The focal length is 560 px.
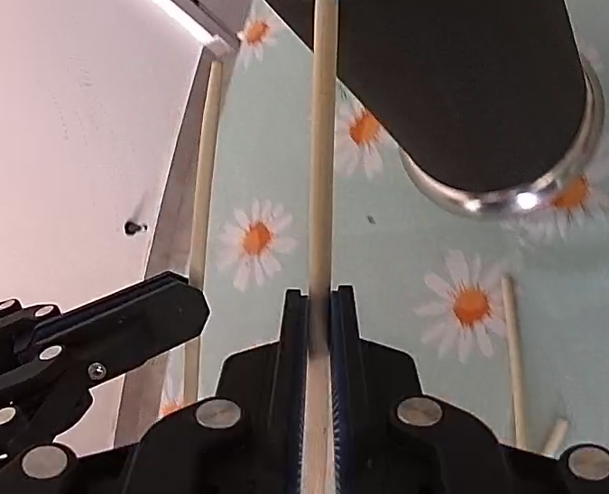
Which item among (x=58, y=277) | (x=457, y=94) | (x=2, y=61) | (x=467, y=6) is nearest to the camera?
(x=467, y=6)

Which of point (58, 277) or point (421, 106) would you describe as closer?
point (421, 106)

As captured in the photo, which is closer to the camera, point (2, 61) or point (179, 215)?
point (2, 61)

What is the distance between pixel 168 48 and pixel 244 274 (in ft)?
5.282

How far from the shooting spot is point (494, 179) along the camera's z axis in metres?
0.256

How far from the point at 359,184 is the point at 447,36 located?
0.167 meters

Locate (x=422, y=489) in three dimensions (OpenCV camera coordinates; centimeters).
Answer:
(1.7, 3.6, 7.4)

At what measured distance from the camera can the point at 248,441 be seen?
82 millimetres

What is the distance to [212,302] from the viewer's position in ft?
1.192

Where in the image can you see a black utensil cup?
(445, 21)

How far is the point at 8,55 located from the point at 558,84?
1455mm

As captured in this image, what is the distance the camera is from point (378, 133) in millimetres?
332

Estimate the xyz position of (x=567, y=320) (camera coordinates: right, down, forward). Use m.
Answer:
(0.122, 0.038, 0.238)

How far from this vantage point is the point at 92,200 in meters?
1.536

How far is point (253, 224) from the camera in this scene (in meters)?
0.364

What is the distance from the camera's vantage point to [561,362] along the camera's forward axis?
0.768ft

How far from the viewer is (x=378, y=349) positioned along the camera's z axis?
0.337ft

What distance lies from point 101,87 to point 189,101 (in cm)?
37.8
